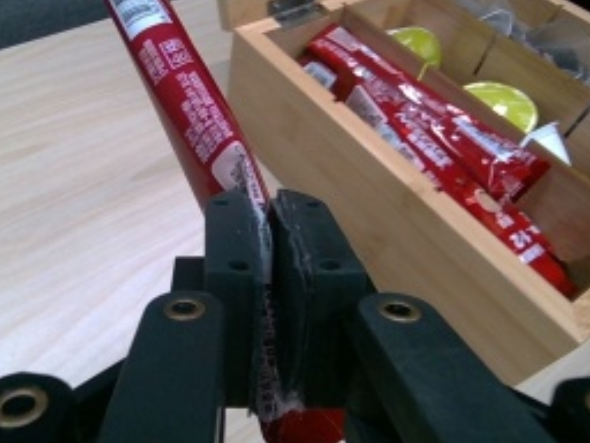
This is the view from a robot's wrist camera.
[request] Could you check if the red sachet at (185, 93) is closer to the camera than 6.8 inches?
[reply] yes
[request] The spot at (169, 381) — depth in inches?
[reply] 2.2 inches
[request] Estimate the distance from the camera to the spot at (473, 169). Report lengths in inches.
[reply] 10.5 inches
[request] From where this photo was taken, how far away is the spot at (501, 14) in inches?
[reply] 14.6 inches
